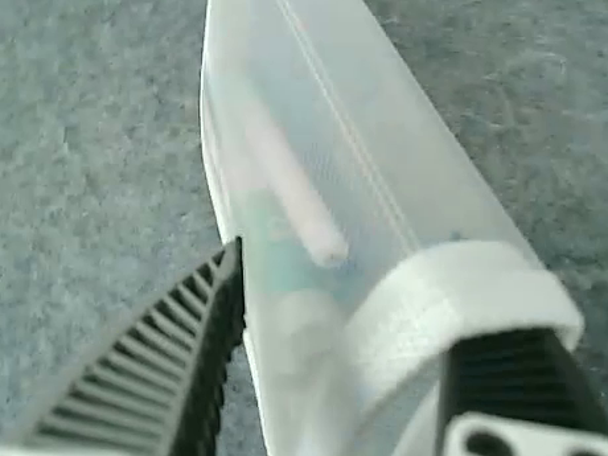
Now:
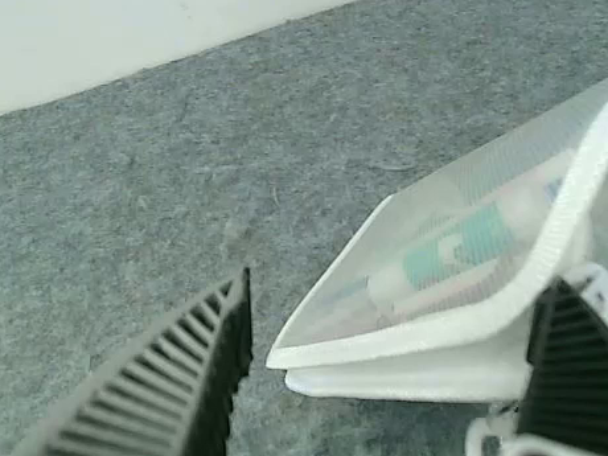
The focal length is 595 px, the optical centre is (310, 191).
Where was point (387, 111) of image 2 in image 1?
out of view
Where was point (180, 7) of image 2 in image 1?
out of view
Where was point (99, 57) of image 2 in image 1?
out of view
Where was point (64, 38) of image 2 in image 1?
out of view
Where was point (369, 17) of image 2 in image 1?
out of view
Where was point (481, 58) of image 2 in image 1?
out of view
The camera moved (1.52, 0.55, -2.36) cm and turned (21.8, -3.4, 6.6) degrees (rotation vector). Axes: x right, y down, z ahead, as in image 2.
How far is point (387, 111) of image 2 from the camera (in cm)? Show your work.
In image 1: out of view, so can't triangulate
Depth by eye ≈ 36.2 cm
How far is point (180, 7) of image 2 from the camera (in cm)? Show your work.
In image 1: out of view, so can't triangulate
Depth by eye ≈ 45.9 cm
